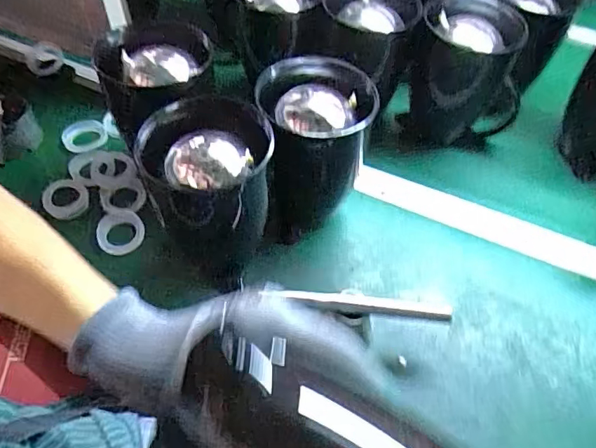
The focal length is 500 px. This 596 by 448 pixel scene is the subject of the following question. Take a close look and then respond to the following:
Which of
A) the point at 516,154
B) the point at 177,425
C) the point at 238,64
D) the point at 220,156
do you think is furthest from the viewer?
the point at 238,64

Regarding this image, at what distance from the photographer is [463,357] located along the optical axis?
0.55m

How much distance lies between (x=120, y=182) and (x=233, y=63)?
31.8cm

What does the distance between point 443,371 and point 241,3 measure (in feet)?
1.76

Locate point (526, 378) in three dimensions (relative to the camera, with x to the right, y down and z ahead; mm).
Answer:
(250, 169, 549)

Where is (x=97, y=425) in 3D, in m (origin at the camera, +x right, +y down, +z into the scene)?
(-0.172, 0.172, 0.435)

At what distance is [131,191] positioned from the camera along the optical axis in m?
0.67

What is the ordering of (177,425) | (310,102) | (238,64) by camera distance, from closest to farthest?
(177,425), (310,102), (238,64)

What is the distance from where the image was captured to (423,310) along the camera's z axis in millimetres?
514

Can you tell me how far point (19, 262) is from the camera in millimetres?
300

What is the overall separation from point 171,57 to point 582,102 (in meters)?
0.57

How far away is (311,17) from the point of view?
64.8 centimetres

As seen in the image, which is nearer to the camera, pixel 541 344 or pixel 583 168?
pixel 541 344

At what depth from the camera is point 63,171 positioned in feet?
2.26

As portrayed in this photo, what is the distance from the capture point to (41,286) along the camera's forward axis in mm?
293

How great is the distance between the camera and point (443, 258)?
628 mm

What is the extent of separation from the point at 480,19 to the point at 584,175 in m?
0.28

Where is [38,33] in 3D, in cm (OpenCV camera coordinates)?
(-42.6, -31.4, 81.3)

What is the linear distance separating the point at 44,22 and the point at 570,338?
2.853ft

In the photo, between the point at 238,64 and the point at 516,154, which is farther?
the point at 238,64

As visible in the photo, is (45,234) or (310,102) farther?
(310,102)

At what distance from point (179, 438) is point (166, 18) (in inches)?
32.21

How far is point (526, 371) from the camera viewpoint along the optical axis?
552mm
